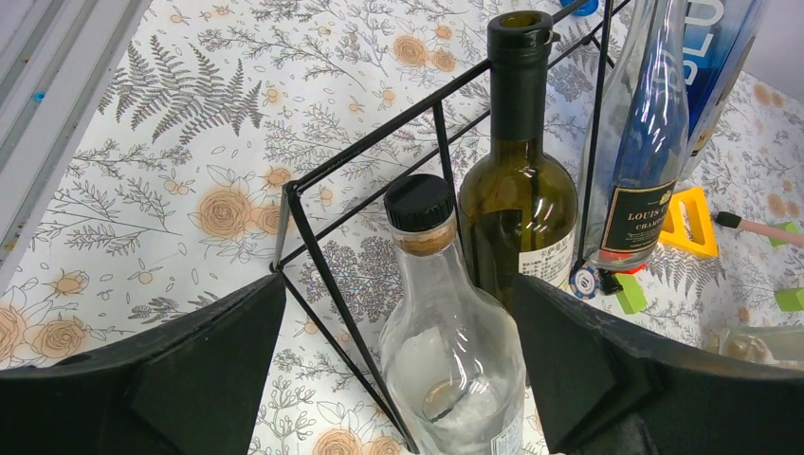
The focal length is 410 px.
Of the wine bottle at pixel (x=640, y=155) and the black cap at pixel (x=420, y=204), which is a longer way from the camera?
The wine bottle.
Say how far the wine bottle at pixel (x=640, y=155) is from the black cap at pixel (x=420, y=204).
Approx. 26.1 centimeters.
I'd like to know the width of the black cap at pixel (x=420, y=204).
Approx. 2.7 centimeters.
